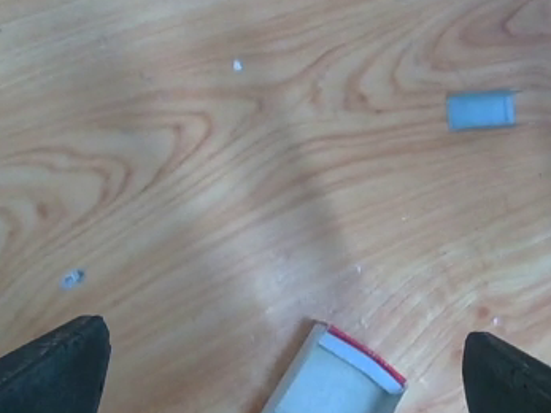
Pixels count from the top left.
- the spot at (80, 277) depth estimate: 18.0 cm
- farthest of the spot at (453, 205) and the spot at (111, 326): the spot at (453, 205)
- the spot at (145, 205) distance from viewpoint: 18.8 cm
